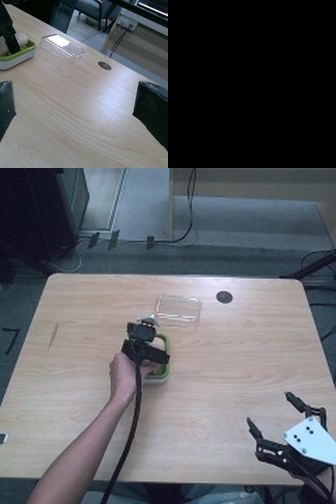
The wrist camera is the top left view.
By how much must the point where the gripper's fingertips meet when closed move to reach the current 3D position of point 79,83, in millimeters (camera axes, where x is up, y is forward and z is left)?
(7, 274, 8)

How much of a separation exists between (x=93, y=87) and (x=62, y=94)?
96mm

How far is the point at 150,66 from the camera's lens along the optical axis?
1409 millimetres

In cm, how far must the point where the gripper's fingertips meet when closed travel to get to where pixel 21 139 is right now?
16.0

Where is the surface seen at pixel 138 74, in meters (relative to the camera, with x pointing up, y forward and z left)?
(0.033, 0.553, -0.186)

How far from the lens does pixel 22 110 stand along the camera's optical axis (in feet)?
0.86

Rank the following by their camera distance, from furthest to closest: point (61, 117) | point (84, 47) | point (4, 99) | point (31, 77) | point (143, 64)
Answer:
point (143, 64)
point (84, 47)
point (31, 77)
point (61, 117)
point (4, 99)

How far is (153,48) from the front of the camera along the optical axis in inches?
52.67

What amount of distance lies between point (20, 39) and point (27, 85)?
4.38 inches

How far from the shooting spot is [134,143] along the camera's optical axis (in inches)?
11.71

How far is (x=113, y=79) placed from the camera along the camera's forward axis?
18.26 inches

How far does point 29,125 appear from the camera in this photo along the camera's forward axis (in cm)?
24.3

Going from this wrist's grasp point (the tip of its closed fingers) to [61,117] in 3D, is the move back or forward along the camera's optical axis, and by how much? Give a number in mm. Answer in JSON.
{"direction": "forward", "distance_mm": 169}

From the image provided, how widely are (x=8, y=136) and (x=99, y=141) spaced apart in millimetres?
152

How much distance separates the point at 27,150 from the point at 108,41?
1365 mm

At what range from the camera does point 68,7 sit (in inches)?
51.88

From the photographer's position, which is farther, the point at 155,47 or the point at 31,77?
the point at 155,47

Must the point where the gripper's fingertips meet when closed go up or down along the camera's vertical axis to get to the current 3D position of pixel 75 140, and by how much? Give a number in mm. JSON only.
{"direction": "down", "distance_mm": 89}

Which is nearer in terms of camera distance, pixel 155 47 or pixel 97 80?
pixel 97 80

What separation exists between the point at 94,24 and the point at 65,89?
2.85m

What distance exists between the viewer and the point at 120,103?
38.2cm

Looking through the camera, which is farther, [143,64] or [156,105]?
[143,64]

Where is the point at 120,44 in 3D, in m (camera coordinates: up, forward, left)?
(0.358, 1.419, -0.326)

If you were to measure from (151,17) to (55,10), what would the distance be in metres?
0.76

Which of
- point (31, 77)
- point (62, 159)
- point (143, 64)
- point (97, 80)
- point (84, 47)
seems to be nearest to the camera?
point (62, 159)

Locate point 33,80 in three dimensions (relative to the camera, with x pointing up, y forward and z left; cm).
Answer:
(0.7, 33.2, 11.3)

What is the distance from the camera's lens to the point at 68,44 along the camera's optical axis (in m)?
0.48
